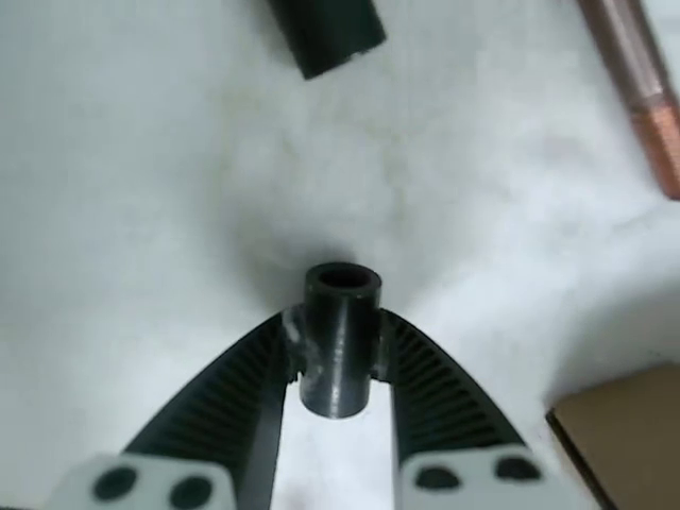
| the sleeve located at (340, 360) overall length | 4.1 cm |
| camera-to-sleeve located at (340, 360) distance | 11.8 cm |
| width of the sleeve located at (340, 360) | 2.3 cm |
